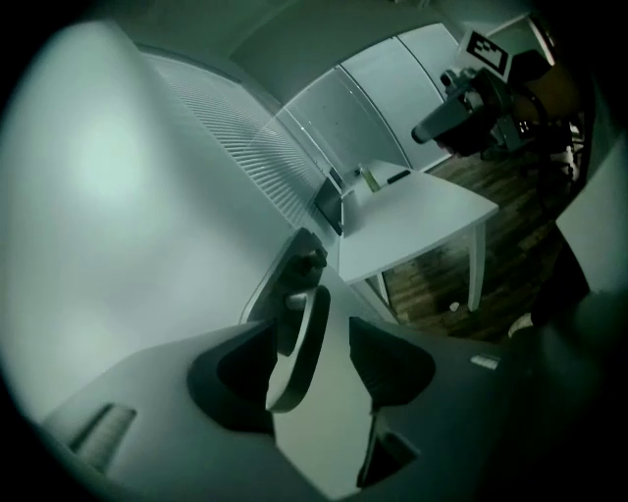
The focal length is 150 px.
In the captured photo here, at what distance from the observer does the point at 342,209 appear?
111.3cm

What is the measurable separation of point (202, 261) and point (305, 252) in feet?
0.58

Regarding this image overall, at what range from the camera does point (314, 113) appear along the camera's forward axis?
1.84 m

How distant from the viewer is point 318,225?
69.7 centimetres

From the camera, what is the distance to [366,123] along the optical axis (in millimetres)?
1817

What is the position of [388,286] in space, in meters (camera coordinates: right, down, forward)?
(0.644, 0.334, 1.180)

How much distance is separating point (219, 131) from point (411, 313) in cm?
145.4

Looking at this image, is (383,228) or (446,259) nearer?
(383,228)

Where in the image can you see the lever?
(299,343)

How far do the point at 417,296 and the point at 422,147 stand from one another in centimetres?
246.0

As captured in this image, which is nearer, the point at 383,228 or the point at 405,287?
the point at 383,228

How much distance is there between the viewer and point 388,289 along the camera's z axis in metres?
1.16

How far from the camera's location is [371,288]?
0.57 meters

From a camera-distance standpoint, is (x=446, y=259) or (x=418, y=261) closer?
(x=446, y=259)

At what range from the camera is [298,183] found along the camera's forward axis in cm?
76.9

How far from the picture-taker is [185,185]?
0.24 meters

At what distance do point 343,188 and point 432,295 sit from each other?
136.1 cm

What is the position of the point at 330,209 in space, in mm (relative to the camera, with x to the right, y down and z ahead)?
(91, -215, 794)
